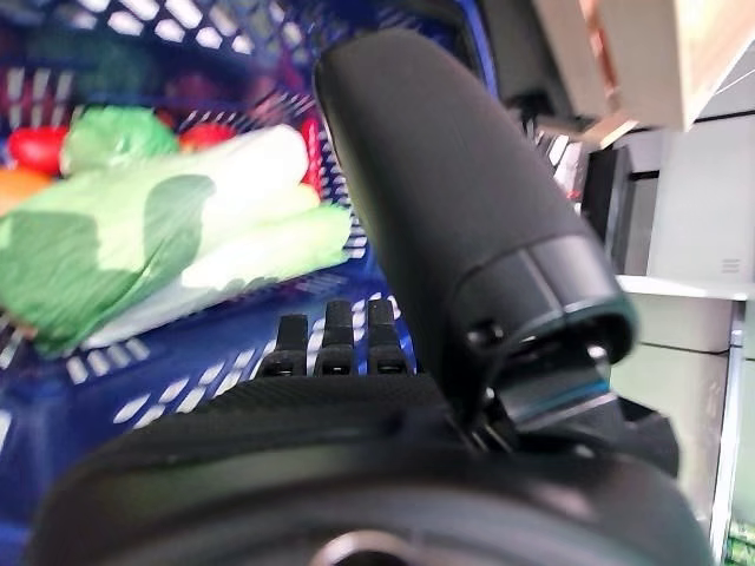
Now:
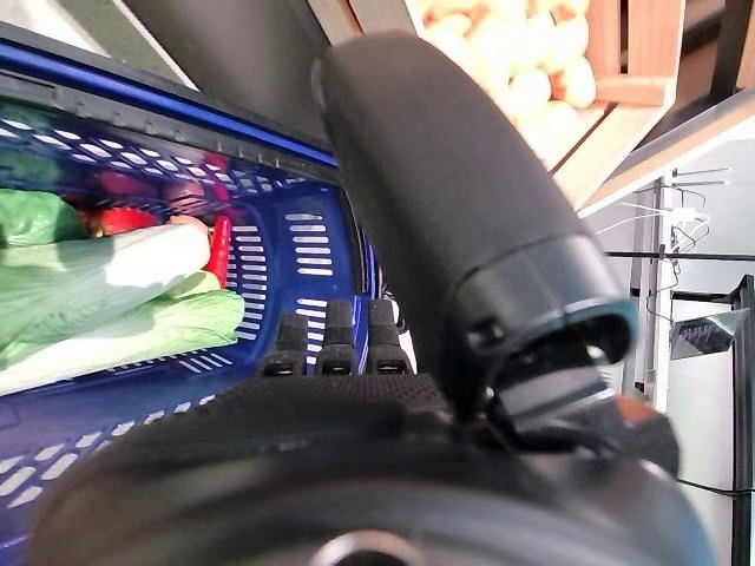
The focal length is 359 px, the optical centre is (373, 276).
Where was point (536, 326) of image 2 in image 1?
on the gripper
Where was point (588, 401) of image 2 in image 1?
on the gripper
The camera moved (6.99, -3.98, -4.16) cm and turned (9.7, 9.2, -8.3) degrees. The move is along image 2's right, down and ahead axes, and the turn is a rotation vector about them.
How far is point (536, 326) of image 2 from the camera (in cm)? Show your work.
Match in image 1: it moves with the camera, so can't triangulate
Depth ~ 5.1 cm
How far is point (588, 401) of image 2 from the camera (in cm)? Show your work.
Match in image 1: it moves with the camera, so can't triangulate
Depth ~ 5.7 cm
